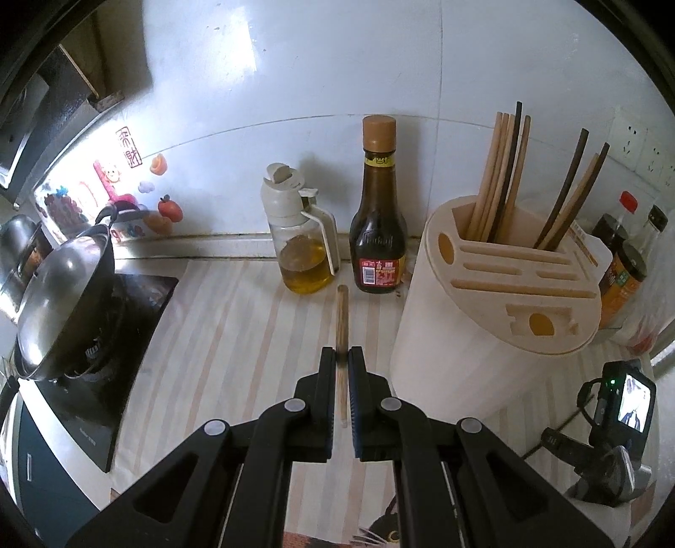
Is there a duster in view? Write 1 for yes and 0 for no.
0
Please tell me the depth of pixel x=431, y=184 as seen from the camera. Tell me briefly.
It's about 11.7 inches away.
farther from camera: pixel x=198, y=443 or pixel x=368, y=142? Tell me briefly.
That would be pixel x=368, y=142.
